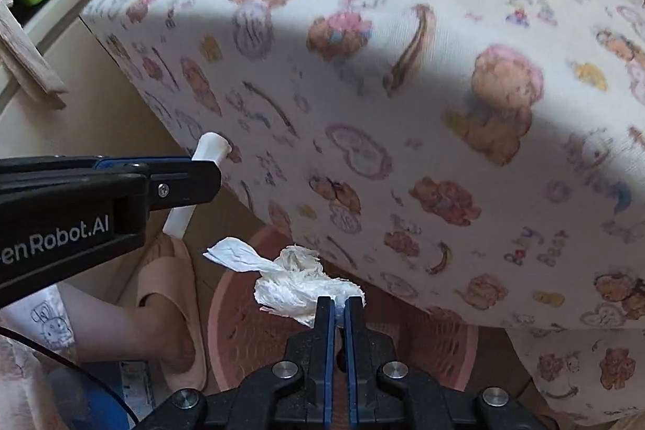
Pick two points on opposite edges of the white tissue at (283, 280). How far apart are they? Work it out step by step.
Physical size ≈ 3.5 cm
Endpoints: (272, 314), (295, 245)
Size in the image = √((295 - 272)² + (314 - 245)²) = 73 px
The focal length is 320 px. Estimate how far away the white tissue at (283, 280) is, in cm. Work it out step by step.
Depth = focal length · physical size / size in the image = 320 · 3.5 / 73 = 15.3 cm
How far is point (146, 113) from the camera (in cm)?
40.1
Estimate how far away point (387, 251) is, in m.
0.202
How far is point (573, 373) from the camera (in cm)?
17.3
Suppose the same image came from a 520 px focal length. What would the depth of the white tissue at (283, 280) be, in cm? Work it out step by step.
Depth = focal length · physical size / size in the image = 520 · 3.5 / 73 = 24.9 cm
